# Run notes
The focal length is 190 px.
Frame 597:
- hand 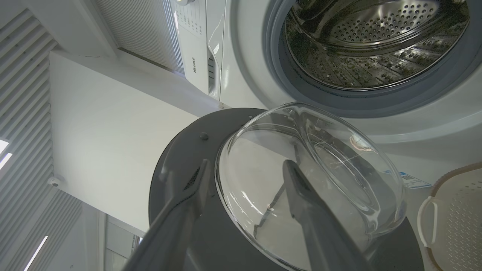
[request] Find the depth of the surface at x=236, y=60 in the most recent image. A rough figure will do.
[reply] 38cm
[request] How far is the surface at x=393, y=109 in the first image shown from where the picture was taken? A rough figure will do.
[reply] 35cm
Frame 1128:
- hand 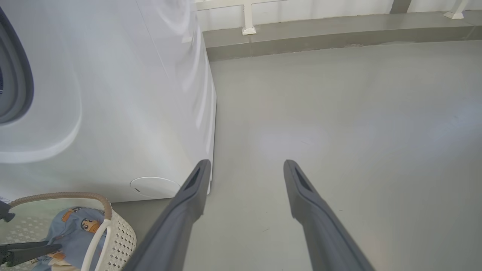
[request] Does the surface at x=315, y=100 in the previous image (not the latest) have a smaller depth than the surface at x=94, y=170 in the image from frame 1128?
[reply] no
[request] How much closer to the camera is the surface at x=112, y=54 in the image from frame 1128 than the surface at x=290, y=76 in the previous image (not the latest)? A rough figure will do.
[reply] 22cm
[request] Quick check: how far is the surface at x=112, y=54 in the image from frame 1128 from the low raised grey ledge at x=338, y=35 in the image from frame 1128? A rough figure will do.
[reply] 97cm
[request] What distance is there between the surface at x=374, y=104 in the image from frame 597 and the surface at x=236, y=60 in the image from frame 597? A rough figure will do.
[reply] 29cm
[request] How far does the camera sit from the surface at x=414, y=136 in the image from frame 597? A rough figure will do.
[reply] 37cm
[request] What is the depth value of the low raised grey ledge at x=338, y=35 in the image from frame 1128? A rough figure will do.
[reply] 86cm
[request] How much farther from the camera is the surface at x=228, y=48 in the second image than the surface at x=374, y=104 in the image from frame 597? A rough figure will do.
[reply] 51cm
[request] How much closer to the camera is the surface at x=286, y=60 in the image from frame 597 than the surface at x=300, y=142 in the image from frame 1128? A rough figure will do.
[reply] 14cm
